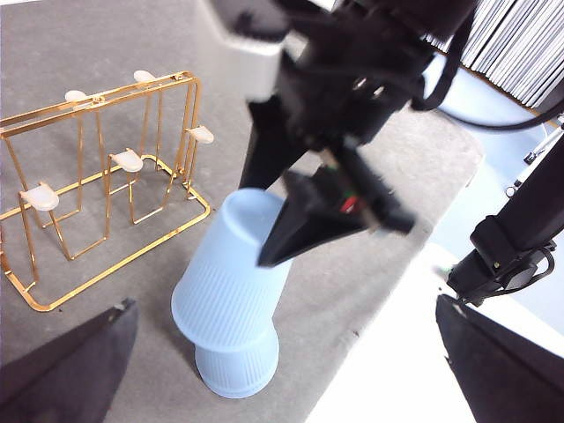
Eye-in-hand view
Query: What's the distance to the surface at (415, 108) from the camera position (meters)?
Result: That's 0.257 m.
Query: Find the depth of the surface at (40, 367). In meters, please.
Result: Close to 0.083 m.
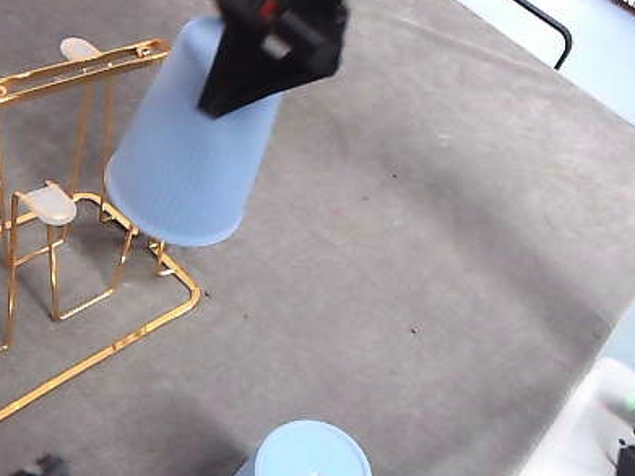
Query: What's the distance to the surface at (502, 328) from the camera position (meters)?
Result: That's 0.624 m.
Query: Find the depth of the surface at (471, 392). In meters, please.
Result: Close to 0.565 m.
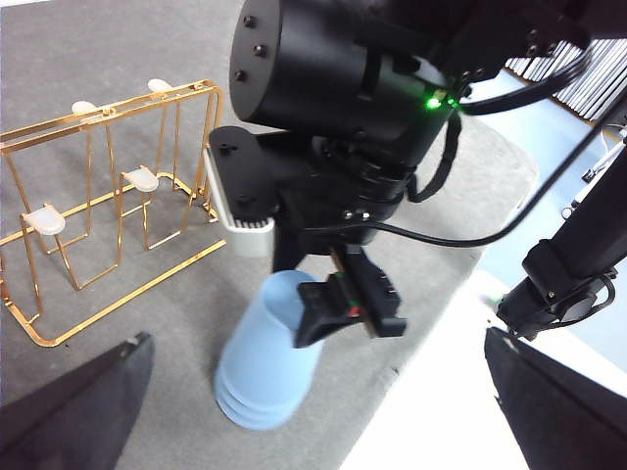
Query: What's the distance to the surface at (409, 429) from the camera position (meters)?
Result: That's 0.460 m.
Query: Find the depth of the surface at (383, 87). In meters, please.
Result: Close to 0.211 m.
